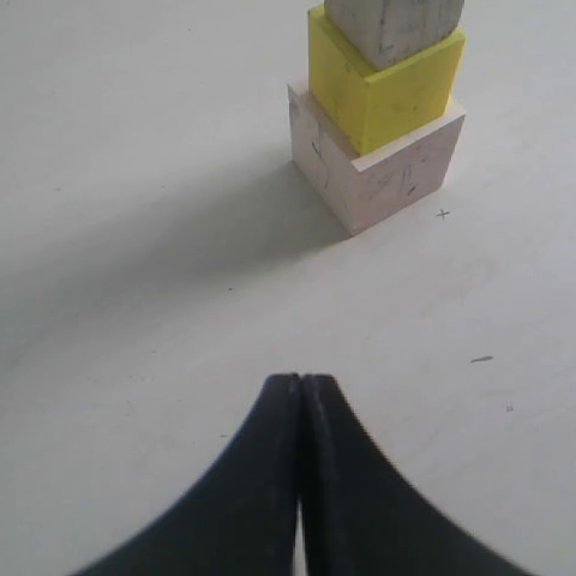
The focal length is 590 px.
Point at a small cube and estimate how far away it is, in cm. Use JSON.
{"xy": [365, 189], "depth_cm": 36.0}
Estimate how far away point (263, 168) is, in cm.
43.9
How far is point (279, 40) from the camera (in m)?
0.498
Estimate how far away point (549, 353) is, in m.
0.366
